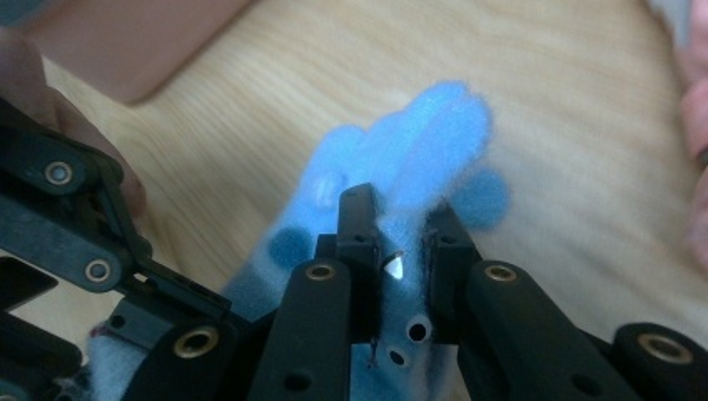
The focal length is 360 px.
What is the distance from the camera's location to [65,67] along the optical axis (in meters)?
0.215

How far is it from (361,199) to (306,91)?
132 mm

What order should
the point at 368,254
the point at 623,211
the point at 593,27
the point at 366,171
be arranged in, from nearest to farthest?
the point at 368,254
the point at 366,171
the point at 623,211
the point at 593,27

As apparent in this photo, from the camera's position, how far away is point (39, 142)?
7.5 centimetres

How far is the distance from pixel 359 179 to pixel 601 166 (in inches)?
3.74

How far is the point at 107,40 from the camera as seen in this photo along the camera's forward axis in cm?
21.3

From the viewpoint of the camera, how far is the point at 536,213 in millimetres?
134

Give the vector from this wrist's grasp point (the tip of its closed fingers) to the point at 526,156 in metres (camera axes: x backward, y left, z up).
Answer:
(-0.032, -0.061, 0.024)

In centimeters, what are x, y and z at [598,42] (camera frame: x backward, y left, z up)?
(-15.5, -10.6, 6.8)

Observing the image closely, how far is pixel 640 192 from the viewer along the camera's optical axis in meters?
0.125

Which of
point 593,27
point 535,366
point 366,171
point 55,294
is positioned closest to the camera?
point 535,366

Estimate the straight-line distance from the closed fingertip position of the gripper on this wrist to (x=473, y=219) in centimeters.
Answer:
3.5

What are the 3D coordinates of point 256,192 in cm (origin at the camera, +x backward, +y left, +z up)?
(-18.4, 4.9, 0.4)

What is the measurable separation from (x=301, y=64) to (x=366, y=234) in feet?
0.548

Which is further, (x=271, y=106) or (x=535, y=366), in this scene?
(x=271, y=106)

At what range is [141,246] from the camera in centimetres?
8.9

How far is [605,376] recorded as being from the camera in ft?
0.152

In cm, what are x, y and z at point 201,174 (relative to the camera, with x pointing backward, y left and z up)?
(-20.4, 8.6, 1.4)

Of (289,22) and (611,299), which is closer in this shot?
(611,299)

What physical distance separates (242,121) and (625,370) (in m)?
0.202

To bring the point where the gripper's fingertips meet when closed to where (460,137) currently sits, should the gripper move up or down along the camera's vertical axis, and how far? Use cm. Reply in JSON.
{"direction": "up", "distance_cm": 2.1}

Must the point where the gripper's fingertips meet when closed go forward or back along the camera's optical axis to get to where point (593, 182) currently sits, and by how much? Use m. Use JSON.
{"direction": "forward", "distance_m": 0.019}

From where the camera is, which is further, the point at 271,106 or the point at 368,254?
the point at 271,106

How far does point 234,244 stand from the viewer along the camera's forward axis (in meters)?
0.175

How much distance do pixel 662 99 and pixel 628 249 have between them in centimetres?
6.2

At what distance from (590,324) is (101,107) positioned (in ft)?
1.065

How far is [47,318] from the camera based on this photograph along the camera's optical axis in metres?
0.197
